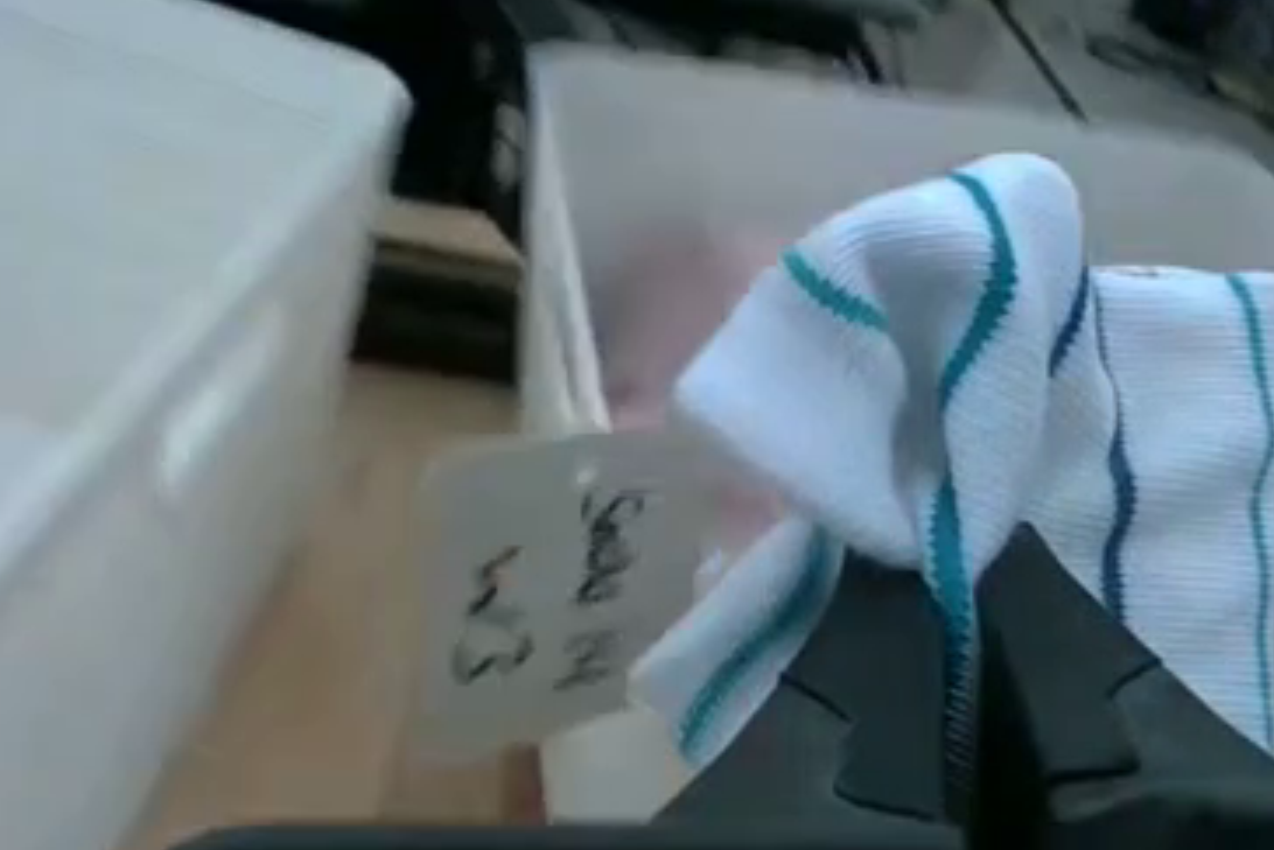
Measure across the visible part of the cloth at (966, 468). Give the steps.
Real size ~ 5.0 cm
Edges: (952, 763), (981, 162)
Size in pixels = sqrt((981 - 952)**2 + (763 - 162)**2) = 602 px
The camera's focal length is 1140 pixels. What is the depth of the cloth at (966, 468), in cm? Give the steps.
Distance from the camera = focal length * real size / size in pixels = 1140 * 5.0 / 602 = 9.5 cm
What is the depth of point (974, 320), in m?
0.093
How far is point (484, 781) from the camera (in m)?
0.438
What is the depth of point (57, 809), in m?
0.295
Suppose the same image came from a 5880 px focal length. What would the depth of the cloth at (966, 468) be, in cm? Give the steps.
Distance from the camera = focal length * real size / size in pixels = 5880 * 5.0 / 602 = 48.8 cm
